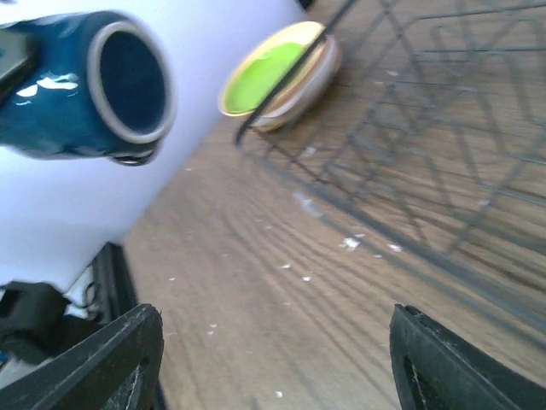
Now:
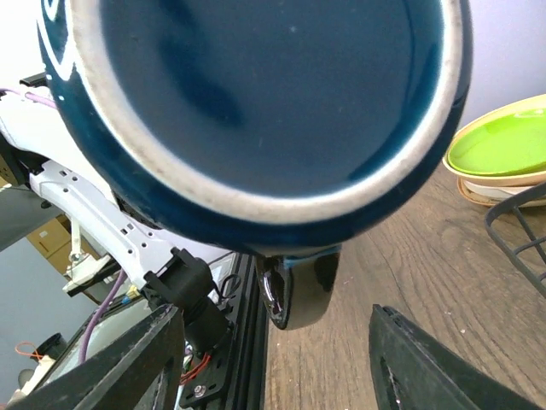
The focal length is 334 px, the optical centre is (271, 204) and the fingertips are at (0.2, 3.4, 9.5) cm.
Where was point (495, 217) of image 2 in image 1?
[242, 132]
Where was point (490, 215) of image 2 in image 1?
[239, 131]
